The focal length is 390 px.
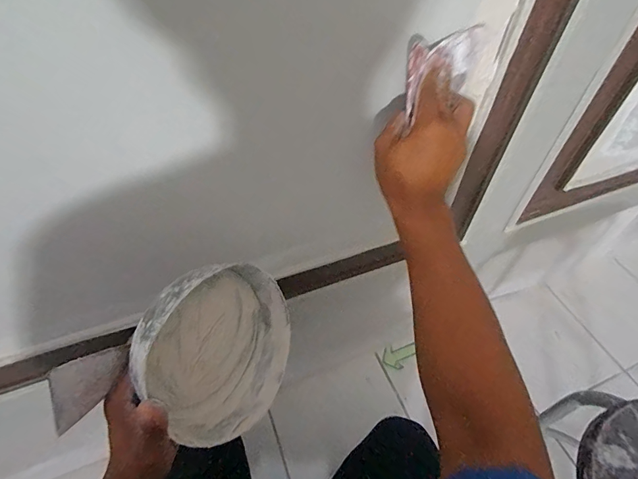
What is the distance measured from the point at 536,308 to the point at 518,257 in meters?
0.298

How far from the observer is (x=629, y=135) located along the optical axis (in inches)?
28.43

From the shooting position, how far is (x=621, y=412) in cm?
49.1

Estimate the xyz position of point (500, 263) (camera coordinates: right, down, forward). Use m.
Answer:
(0.457, 0.060, 0.966)

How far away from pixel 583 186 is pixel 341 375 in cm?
68.4

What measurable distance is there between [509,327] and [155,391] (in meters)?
1.131

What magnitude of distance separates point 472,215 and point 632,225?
2.714 ft

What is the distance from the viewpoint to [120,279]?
1.541 feet

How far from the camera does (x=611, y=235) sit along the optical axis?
117.5cm

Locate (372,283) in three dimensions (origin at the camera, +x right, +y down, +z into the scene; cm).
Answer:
(13.6, 11.2, 98.4)

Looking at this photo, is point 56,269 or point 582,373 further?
point 582,373

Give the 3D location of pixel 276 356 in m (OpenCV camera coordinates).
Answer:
(-0.050, 0.138, 0.465)

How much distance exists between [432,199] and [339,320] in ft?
2.094

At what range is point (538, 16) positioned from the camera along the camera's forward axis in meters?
0.428

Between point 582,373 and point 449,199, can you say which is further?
point 582,373

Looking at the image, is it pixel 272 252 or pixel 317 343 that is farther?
pixel 317 343

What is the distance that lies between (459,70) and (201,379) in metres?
0.441

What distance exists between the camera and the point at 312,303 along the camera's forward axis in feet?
3.101

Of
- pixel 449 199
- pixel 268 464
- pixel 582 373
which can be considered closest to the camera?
pixel 449 199

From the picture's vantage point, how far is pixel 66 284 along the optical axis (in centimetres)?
44.6

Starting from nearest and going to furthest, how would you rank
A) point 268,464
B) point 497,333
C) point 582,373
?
point 497,333, point 268,464, point 582,373

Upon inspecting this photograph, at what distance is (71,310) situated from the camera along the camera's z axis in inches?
18.68

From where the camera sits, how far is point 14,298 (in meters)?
0.435
